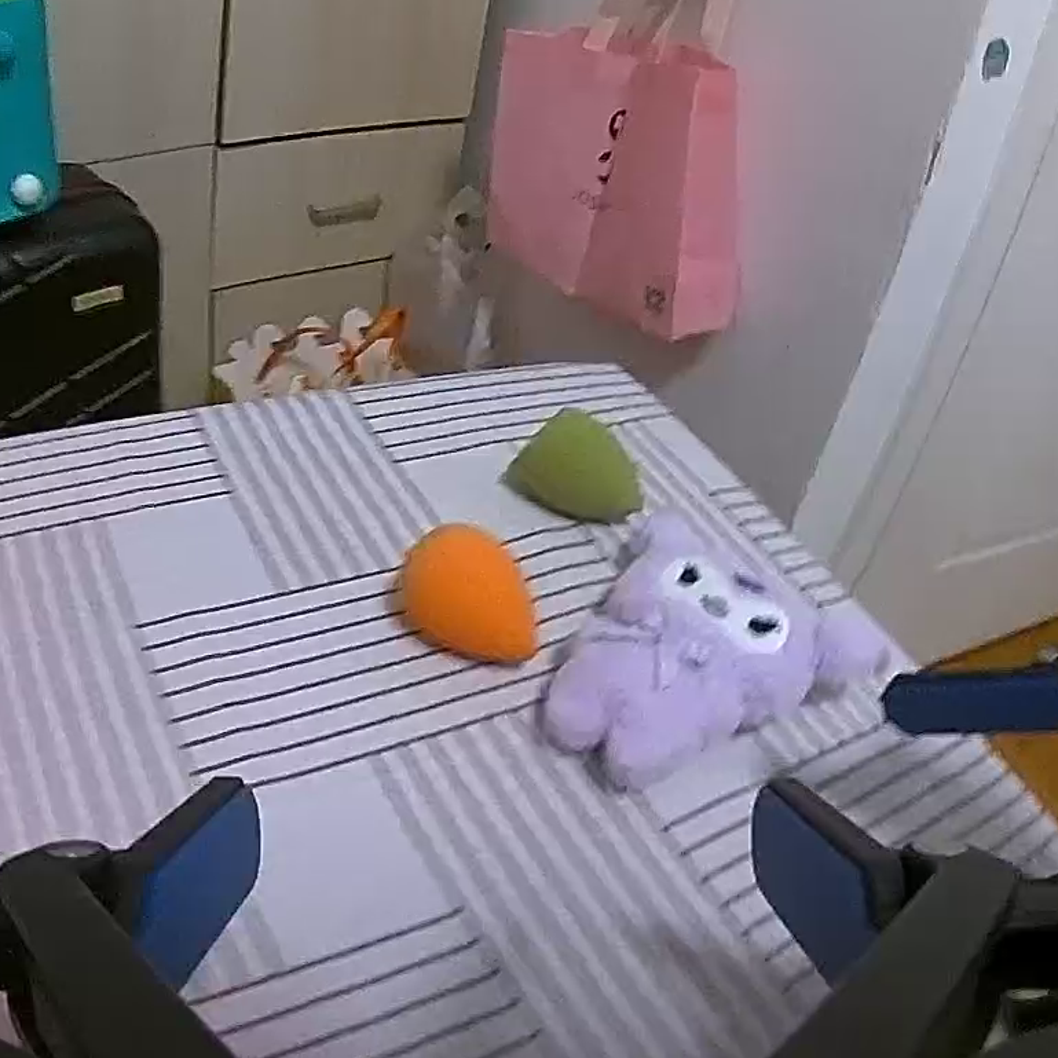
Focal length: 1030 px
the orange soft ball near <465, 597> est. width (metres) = 0.042
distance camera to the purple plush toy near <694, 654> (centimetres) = 31.6
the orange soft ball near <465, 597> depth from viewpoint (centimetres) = 32.9
